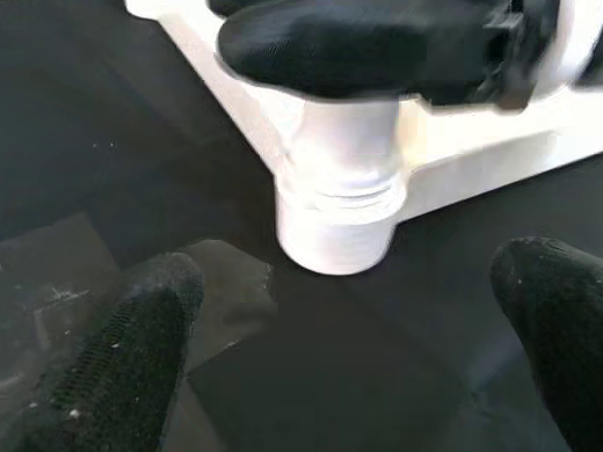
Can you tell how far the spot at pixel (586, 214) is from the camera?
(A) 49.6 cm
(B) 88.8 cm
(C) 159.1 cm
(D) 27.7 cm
D
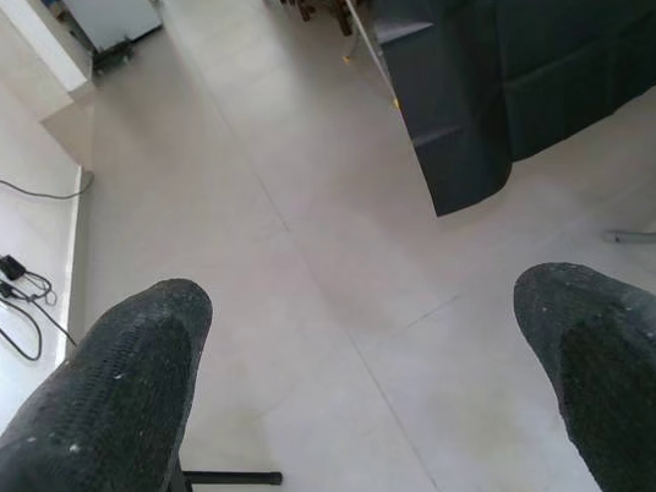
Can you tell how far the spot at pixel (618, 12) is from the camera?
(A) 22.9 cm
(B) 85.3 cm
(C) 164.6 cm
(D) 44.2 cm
B
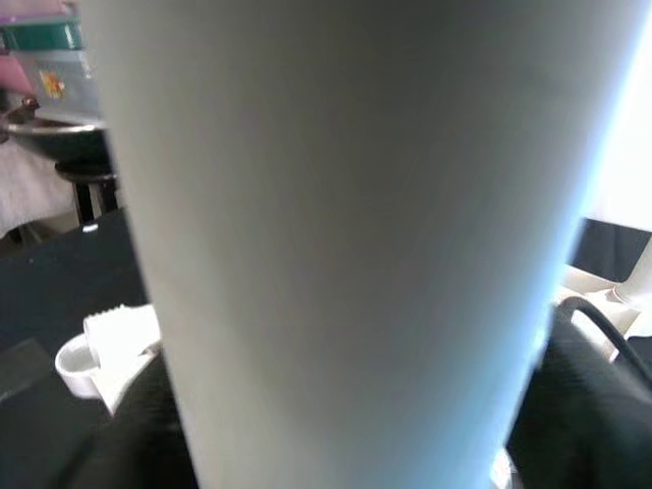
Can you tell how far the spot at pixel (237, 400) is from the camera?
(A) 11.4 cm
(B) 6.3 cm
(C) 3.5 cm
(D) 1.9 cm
B
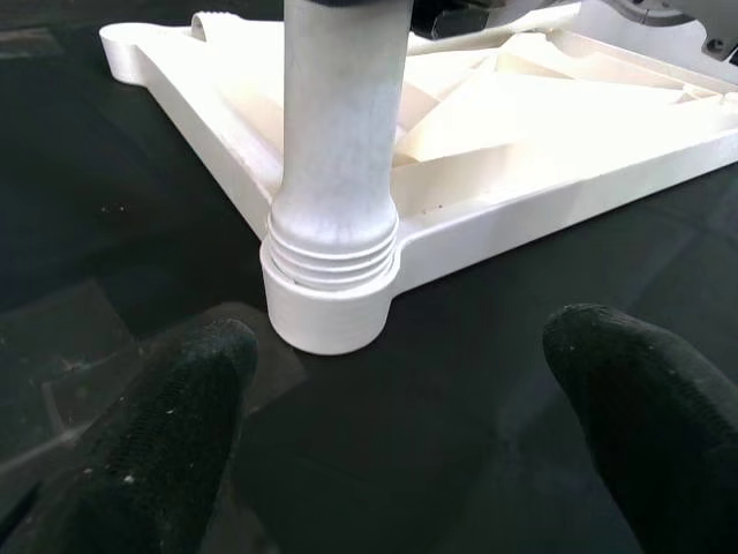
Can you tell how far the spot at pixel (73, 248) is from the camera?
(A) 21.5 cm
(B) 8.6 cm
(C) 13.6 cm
A
